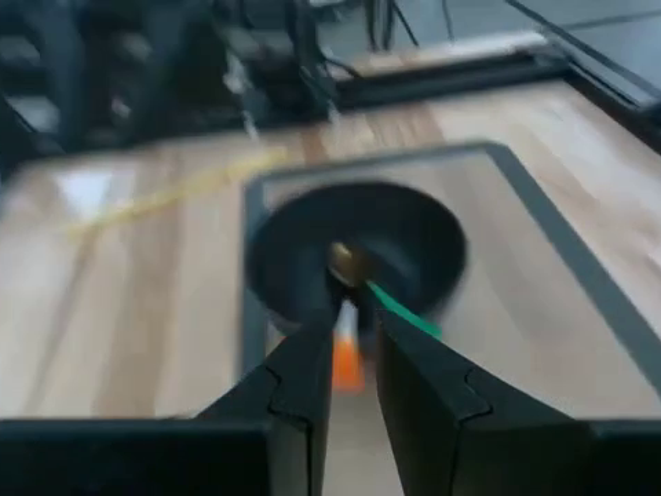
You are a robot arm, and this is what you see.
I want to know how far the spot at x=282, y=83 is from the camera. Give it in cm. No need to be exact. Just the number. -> 55
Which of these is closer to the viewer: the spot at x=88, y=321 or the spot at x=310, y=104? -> spot at x=88, y=321
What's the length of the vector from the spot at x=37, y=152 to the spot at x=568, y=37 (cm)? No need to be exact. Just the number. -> 311
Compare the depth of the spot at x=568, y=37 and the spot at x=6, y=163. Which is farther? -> spot at x=568, y=37
